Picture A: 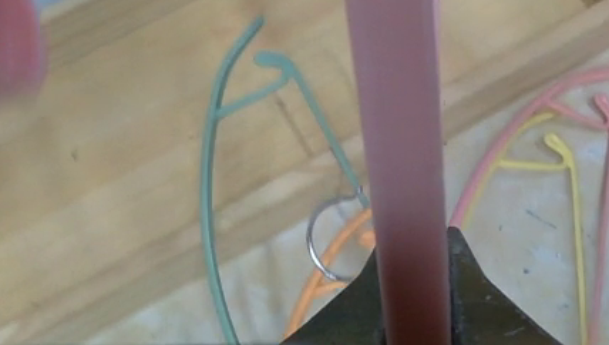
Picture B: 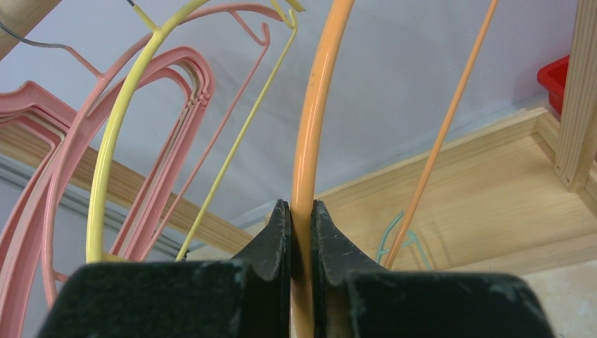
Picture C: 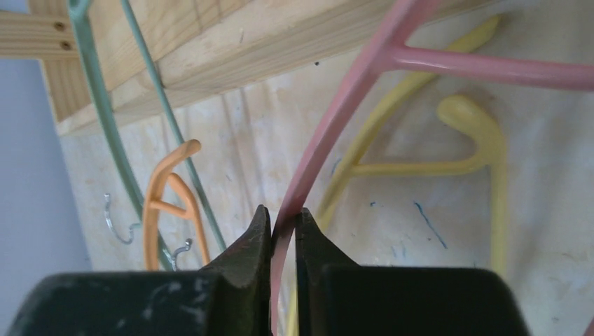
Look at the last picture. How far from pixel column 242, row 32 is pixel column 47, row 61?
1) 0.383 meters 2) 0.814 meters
1) 0.383 meters
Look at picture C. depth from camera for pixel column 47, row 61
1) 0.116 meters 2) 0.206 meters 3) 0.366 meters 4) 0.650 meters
3) 0.366 meters
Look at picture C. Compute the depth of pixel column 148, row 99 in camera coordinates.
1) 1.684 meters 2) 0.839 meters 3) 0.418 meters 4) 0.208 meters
4) 0.208 meters
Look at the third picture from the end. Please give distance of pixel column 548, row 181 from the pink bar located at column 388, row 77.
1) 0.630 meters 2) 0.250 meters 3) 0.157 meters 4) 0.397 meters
4) 0.397 meters
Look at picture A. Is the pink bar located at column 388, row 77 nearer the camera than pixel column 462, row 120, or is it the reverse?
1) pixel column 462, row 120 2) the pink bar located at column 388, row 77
2) the pink bar located at column 388, row 77
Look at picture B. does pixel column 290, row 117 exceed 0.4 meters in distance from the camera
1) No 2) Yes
2) Yes
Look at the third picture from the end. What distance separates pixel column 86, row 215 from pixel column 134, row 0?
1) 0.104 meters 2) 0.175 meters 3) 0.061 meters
2) 0.175 meters
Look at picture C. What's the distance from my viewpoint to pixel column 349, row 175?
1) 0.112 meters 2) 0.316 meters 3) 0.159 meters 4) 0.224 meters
3) 0.159 meters
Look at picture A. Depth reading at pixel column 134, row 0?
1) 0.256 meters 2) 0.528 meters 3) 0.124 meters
2) 0.528 meters
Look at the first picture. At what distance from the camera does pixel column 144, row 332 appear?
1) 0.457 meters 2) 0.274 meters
1) 0.457 meters
